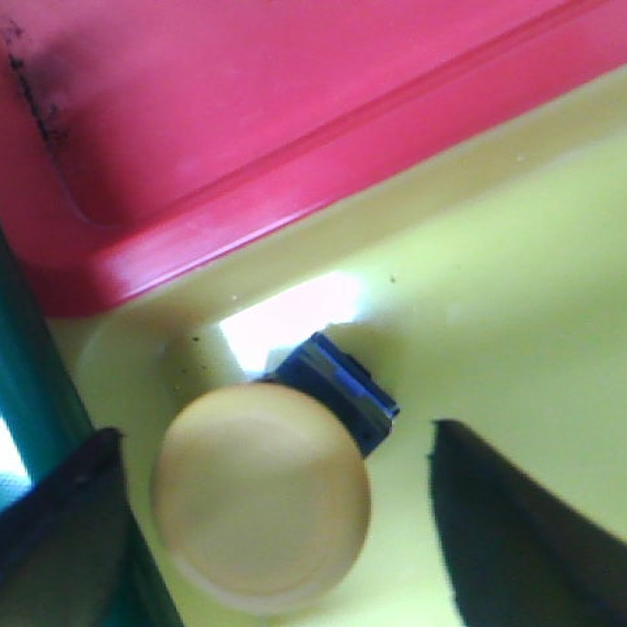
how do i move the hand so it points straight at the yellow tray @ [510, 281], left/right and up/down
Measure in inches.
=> 2.3 in right, 0.6 in up
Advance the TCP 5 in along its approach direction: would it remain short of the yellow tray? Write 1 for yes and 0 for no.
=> 0
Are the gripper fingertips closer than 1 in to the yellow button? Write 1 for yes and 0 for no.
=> 1
